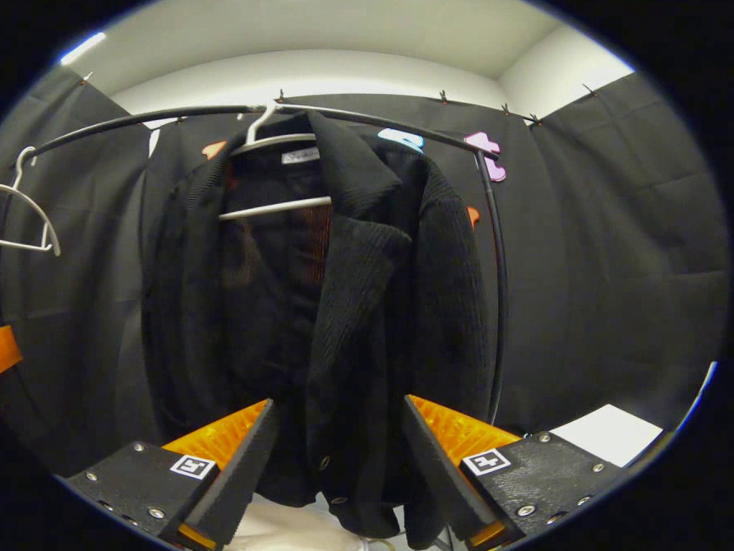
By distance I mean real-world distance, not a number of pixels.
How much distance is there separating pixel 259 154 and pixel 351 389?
0.989 ft

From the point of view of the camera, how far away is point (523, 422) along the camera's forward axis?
0.90 meters

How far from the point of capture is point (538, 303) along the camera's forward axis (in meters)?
0.94

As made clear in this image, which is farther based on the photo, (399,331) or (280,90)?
(280,90)

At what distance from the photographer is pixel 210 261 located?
0.22m

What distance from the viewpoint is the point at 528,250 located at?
949 mm

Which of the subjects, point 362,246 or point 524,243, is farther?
point 524,243

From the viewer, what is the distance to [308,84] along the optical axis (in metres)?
1.00

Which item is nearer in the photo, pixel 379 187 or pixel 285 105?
pixel 379 187

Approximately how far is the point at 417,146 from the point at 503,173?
0.40m

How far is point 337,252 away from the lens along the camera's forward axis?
6.53 inches

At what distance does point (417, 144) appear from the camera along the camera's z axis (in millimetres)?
942

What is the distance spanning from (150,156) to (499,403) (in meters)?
1.98

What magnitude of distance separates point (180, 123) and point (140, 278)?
0.85 m

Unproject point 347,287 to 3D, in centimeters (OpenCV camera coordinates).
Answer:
(-1.2, 0.8, 15.8)

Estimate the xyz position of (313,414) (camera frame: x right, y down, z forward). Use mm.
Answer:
(-39, 124, 178)

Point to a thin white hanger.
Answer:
[275, 208]

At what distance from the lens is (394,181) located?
16.7cm
